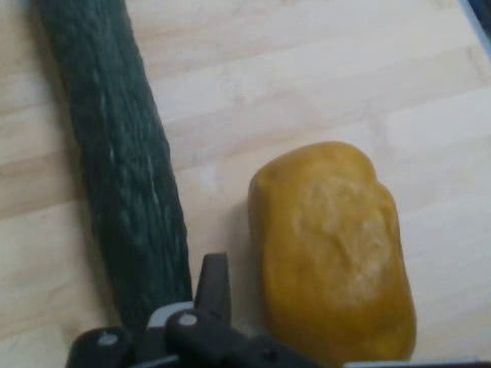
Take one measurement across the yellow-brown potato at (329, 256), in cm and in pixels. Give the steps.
Real span ≈ 5.2 cm
Opposite edges: (260, 268), (400, 244)
Apparent span = √((400 - 260)² + (268 - 244)²) = 142 px
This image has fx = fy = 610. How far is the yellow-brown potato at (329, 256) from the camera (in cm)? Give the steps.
Depth = focal length · real span / apparent span = 610 · 5.2 / 142 = 22.3 cm
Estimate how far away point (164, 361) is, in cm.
12.2
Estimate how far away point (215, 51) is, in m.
0.30
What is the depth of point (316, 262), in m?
0.21
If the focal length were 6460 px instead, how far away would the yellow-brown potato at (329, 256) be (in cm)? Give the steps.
Depth = focal length · real span / apparent span = 6460 · 5.2 / 142 = 236.6 cm
